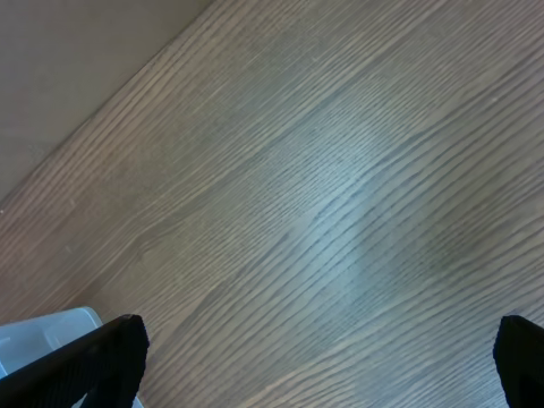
**Question:** vertical gripper-frame offset to the container at pixel (x=7, y=338), in millimeters? Leave out the unit. Positive means down.
**Answer:** +178

**Question:** How far laterally do the gripper fingers have to travel to be aligned with the container at pixel (x=7, y=338), in millimeters? Leave out the unit. Positive means left.
**Answer:** +280

**Question:** How far should the end effector advance along its axis to be level with the container at pixel (x=7, y=338), in millimeters? Leave out the unit.
**Answer:** 176

